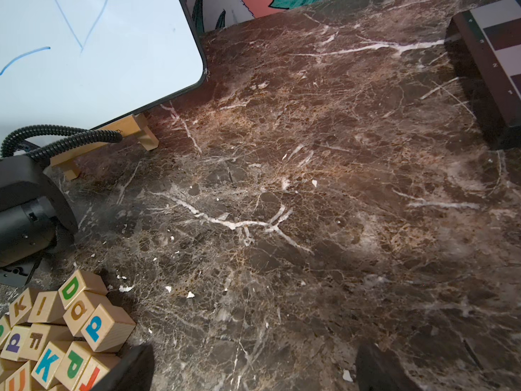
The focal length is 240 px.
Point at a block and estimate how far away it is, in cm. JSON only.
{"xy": [110, 325], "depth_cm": 21.9}
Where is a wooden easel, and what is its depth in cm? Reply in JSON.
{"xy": [129, 126], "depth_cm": 31.1}
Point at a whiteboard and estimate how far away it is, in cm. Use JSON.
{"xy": [18, 64], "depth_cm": 28.9}
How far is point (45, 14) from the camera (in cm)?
26.0
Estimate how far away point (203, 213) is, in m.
0.28
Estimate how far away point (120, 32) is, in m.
0.27
